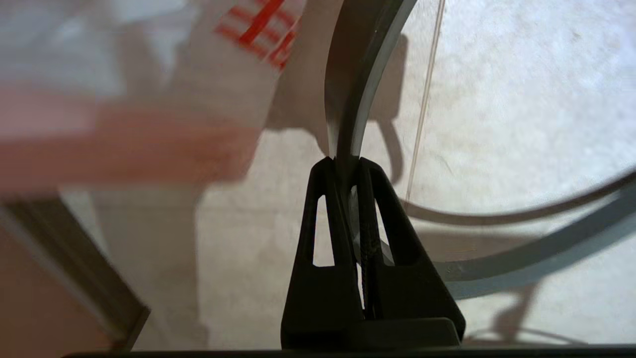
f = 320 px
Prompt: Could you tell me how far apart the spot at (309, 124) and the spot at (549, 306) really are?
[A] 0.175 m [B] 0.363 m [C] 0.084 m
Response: B

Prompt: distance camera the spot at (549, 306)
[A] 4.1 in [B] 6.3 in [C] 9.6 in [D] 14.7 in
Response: D

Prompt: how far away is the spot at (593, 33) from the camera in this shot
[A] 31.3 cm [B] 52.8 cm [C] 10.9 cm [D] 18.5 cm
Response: D

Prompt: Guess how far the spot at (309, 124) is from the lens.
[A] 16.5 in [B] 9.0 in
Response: B

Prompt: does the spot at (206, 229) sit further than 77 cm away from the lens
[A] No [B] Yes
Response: A

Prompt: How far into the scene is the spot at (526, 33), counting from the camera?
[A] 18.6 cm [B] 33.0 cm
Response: A

